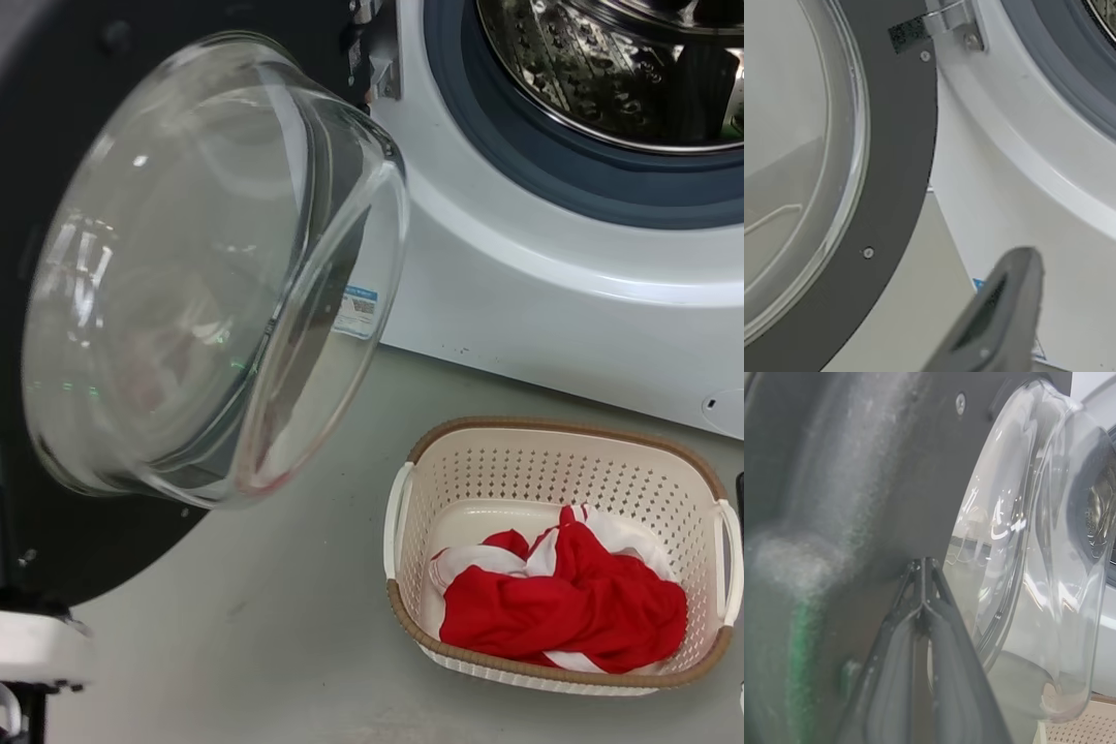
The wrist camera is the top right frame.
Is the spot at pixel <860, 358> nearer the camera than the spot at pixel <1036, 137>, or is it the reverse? spot at pixel <1036, 137>
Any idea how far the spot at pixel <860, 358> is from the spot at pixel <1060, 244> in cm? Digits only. 42.3
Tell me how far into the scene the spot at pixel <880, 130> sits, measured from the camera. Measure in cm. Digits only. 51.2
